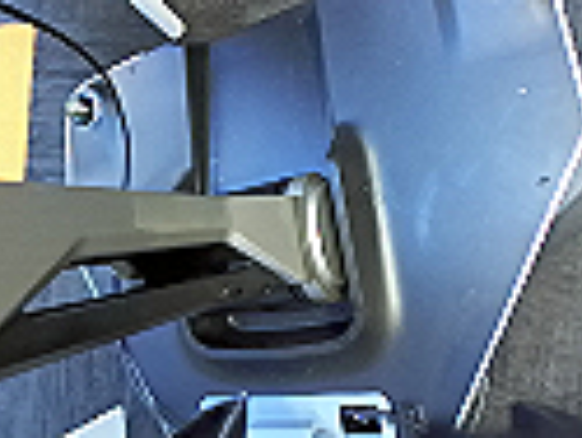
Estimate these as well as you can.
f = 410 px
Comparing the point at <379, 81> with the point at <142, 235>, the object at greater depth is the point at <379, 81>.
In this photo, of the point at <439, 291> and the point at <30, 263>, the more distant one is the point at <439, 291>.
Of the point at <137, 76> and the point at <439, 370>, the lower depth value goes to the point at <439, 370>.
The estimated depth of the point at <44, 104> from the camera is 41.9 inches.
